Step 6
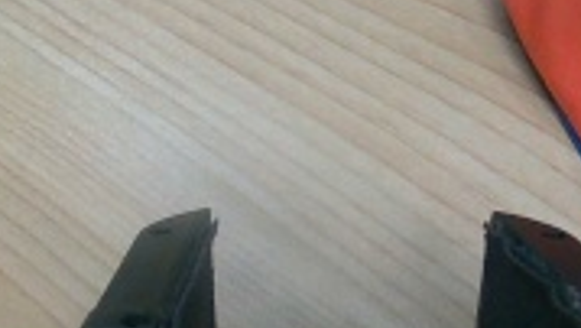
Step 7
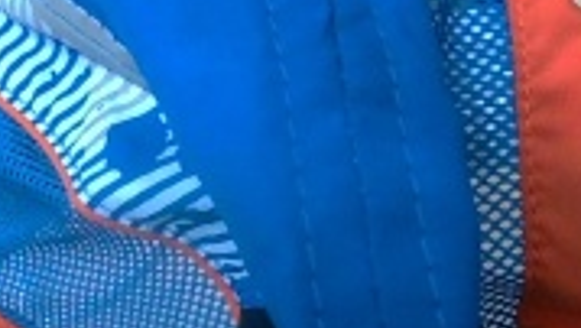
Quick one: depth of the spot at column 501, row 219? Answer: 0.097 meters.
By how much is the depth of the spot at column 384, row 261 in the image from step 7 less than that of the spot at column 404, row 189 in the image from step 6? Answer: 0.067 meters.
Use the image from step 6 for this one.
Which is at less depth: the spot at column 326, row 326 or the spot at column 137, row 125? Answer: The spot at column 326, row 326.
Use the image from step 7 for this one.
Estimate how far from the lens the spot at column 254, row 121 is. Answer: 0.083 meters.
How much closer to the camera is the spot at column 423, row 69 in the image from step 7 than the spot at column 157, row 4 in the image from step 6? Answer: 0.088 meters.
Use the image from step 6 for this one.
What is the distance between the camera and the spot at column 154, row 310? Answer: 0.074 meters.
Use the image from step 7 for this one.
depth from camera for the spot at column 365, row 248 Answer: 0.075 meters.
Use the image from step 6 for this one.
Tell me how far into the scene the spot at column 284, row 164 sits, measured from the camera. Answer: 0.145 meters.
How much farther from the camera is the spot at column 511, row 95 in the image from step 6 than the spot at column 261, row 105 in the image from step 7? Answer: 0.076 meters.
